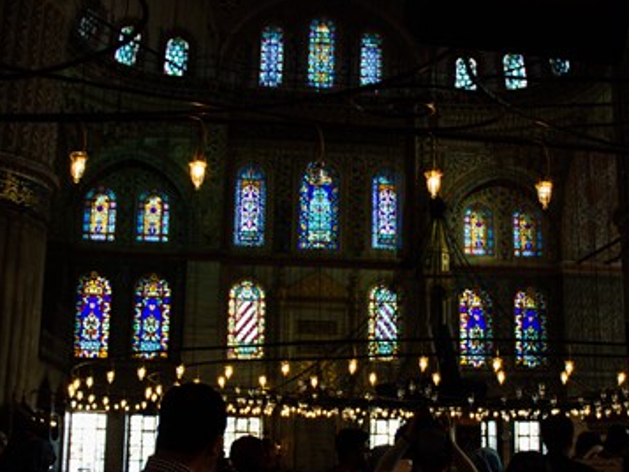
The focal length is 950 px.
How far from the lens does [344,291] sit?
3037cm

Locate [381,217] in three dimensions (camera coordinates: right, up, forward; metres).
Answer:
(2.20, 0.61, 31.24)

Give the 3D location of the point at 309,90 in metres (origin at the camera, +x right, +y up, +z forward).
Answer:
(-0.17, 4.76, 31.32)

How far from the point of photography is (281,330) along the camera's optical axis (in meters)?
29.8

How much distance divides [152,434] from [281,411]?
4257 millimetres

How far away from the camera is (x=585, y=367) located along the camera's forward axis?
29960 mm

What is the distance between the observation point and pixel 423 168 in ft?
98.8

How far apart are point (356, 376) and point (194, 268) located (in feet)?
19.7

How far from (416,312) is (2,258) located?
1396 centimetres

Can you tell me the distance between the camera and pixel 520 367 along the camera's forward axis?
30.3 metres

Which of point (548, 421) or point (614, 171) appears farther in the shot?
point (614, 171)

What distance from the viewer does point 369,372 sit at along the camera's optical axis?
1158 inches

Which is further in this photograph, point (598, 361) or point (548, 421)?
point (598, 361)

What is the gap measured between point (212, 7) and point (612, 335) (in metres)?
16.8

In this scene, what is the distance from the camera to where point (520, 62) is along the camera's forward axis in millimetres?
32221

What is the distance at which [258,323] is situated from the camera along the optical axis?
98.1 feet

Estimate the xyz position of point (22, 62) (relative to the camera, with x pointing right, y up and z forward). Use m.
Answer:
(-6.06, 3.59, 20.07)

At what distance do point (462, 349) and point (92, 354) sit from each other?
37.3ft

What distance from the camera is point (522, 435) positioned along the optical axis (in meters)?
30.7

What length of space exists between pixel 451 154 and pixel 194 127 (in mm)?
8466
